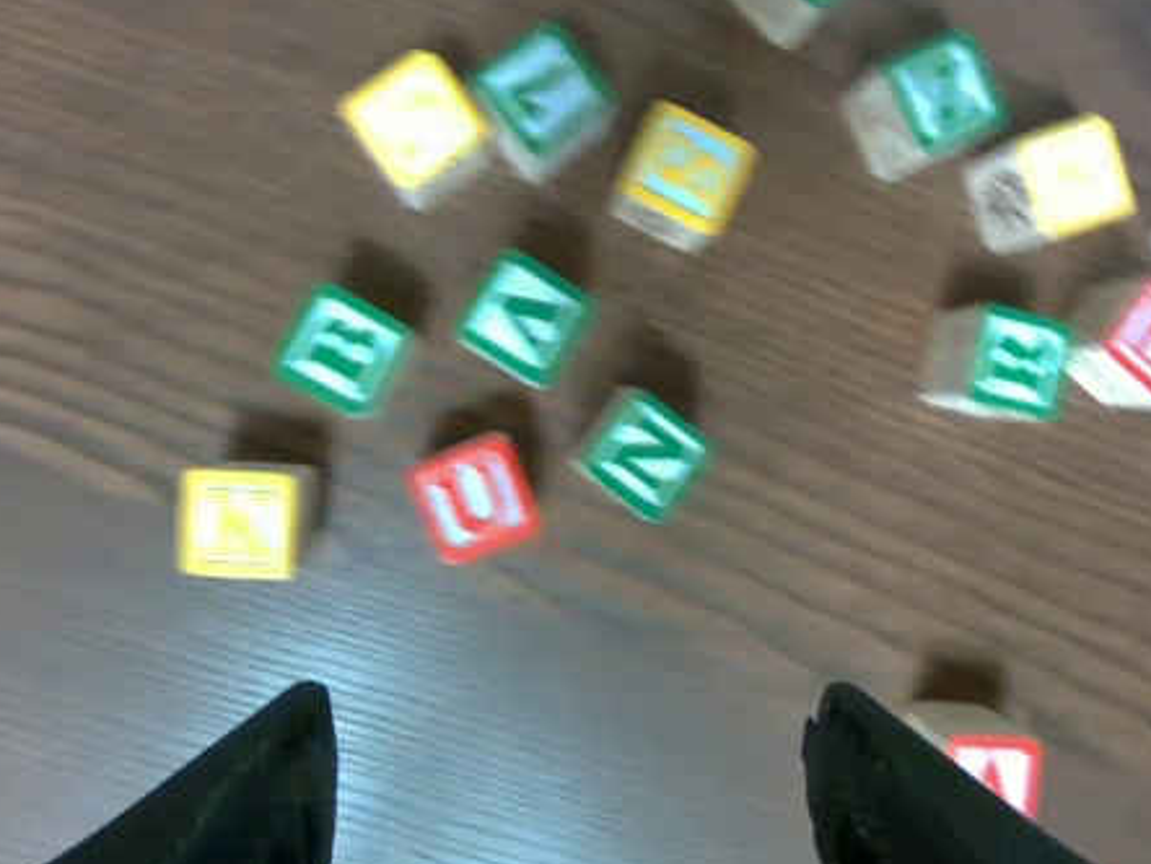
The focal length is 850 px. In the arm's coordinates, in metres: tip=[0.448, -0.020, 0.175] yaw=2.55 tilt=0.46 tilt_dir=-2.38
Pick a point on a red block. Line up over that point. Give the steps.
Red block: pixel (470, 489)
Where the gripper would land: (508, 544)
Gap right in the picture ~ -0.011 m
Gap up in the picture ~ 0.016 m
Picture right, in the arm's axes = (cos(yaw), sin(yaw)) = (cos(2.55), sin(2.55)) = (-0.830, 0.558)
Picture up, in the arm's axes = (-sin(yaw), cos(yaw)) = (-0.558, -0.830)
Move = gap right * picture right + gap up * picture up = -0.011 * (-0.830, 0.558) + 0.016 * (-0.558, -0.830) = (0.000, -0.019) m
New position = tip + move = (0.448, -0.020) + (0.000, -0.019) = (0.448, -0.039) m
Length of the move = sqrt(0.000**2 + (-0.019)**2) = 0.019 m
Lined up before the move (within 0.02 m)? 0.019 < 0.02, so yes
